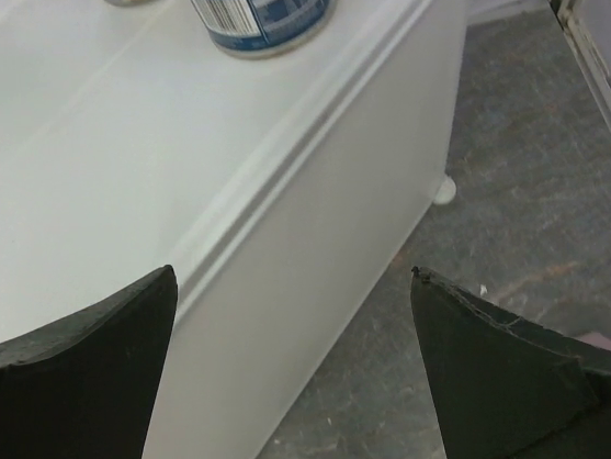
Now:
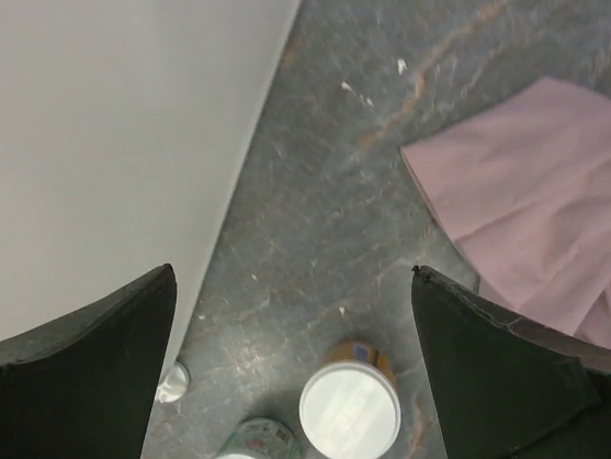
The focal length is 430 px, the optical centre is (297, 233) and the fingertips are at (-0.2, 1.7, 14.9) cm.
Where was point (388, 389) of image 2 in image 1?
out of view
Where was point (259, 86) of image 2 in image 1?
[374, 276]
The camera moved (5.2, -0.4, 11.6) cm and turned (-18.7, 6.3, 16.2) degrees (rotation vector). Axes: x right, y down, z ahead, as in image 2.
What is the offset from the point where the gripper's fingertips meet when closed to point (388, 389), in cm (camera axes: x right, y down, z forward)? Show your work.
In image 1: out of view, so can't triangulate
Depth by eye: about 27.6 cm
Right of the camera = (x - centre x) * depth / focal length = (388 - 297) * 27.6 / 430 = 5.8 cm
Down from the camera = (y - centre y) * depth / focal length = (389 - 233) * 27.6 / 430 = 10.0 cm
Offset = (right, down, depth) - fingertips = (5.8, 10.0, 27.6) - (-0.2, 1.7, 14.9) = (6.0, 8.3, 12.7) cm
Between the fingers? no
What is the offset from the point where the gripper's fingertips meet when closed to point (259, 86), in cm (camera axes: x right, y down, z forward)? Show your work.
In image 1: (374, 276)
Lens distortion: small
Without the rotation = (374, 276) rotated by (18.7, -6.3, -16.2) degrees = (317, 119)
Parallax in x = 317 - 259 = 58 px
Pixels from centre = 317 - 297 = 20 px
Depth = (focal length * move right - pixels from centre * move ahead) / parallax = (430 * 5.2 - 20 * 11.6) / 58 = (2236 - 232) / 58 = 2004 / 58 = 34.6 cm
Right of the camera = (x - centre x) * depth / focal length = (259 - 297) * 34.6 / 430 = -3.1 cm
Down from the camera = (y - centre y) * depth / focal length = (86 - 233) * 34.6 / 430 = -11.8 cm
Offset = (right, down, depth) - fingertips = (-3.1, -11.8, 34.6) - (-0.2, 1.7, 14.9) = (-2.9, -13.5, 19.7) cm
Between the fingers? no
